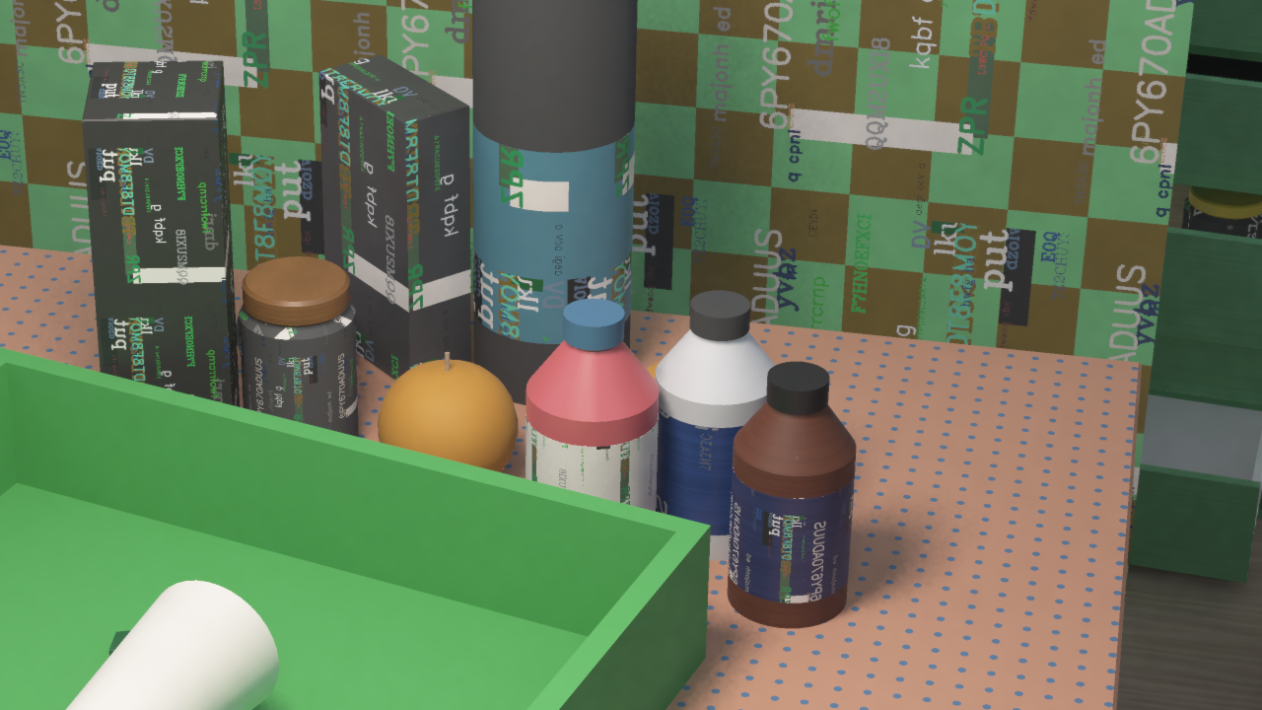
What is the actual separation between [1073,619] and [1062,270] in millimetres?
481

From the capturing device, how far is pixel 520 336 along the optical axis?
164.9 centimetres

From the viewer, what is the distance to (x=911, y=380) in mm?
1703

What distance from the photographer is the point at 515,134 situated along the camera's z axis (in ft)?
5.226

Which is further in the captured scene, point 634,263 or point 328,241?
point 634,263

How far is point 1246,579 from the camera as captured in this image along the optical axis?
10.265 ft

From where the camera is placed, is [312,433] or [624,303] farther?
[624,303]

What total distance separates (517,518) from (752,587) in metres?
0.122

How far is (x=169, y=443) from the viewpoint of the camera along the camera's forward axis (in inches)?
59.90

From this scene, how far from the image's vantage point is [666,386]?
1500mm

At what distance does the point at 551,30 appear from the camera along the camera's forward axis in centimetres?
156.0

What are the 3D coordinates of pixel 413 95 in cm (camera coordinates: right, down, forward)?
(-11.8, -14.1, 163.3)

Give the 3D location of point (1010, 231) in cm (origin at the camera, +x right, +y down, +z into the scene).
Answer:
(24.2, -7.9, 192.3)

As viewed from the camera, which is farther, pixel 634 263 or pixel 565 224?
pixel 634 263

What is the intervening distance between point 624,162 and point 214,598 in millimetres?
382

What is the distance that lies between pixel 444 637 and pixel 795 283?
1.894 feet

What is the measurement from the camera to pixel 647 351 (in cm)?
172.7
